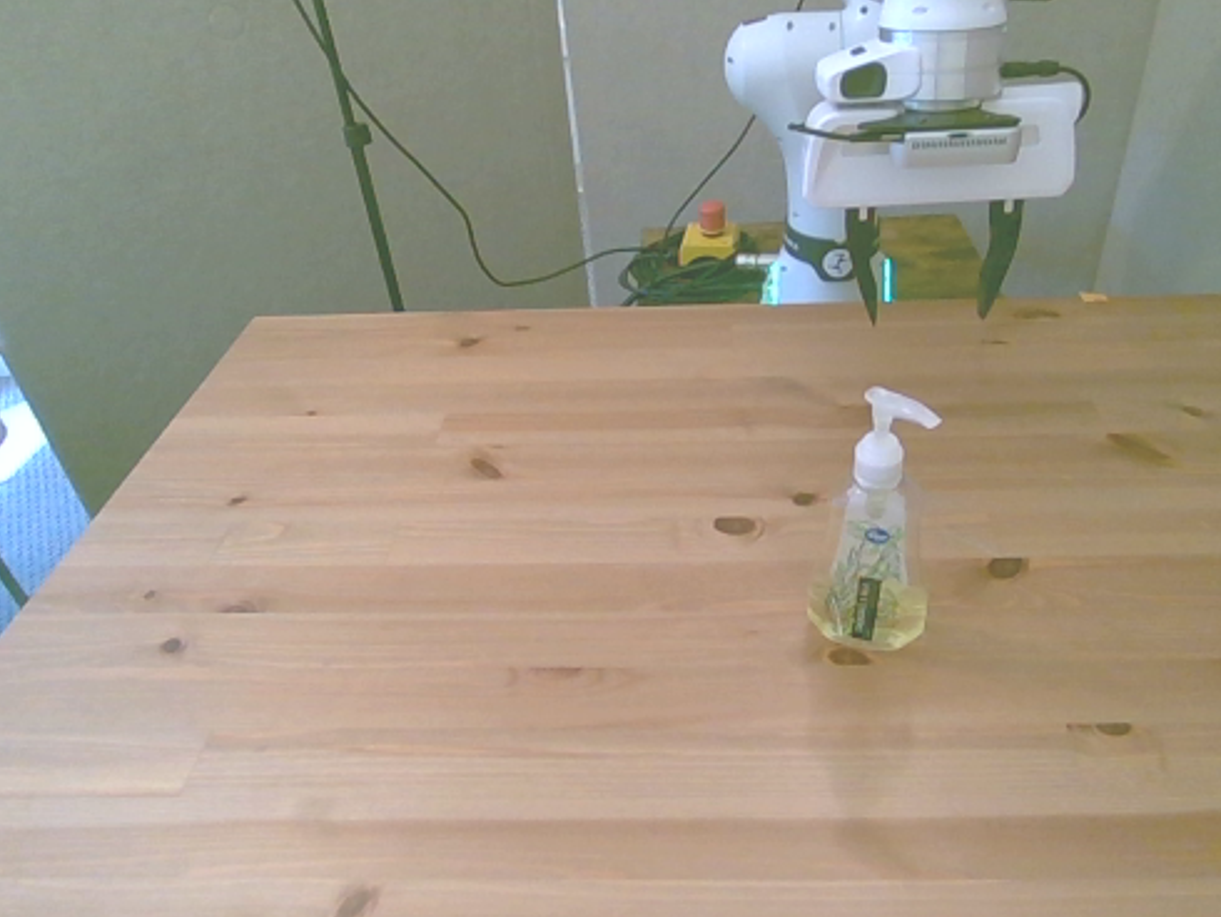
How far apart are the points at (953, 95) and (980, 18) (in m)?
0.050
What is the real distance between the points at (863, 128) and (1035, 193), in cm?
13.7
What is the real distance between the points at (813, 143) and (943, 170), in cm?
9.7
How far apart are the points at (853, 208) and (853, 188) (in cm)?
1.9
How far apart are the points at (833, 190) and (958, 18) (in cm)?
14.2
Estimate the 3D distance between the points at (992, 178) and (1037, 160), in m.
0.033
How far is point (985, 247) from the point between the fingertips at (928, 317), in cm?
7.0
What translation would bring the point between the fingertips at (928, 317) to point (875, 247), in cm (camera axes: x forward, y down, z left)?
-3.6, -5.0, 4.8
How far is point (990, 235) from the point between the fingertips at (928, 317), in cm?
8.1
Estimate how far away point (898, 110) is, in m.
0.683
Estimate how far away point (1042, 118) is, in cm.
68.8
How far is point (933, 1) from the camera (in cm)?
63.7
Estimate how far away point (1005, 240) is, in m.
0.736
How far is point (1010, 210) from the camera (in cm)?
72.5
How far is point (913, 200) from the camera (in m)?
0.717
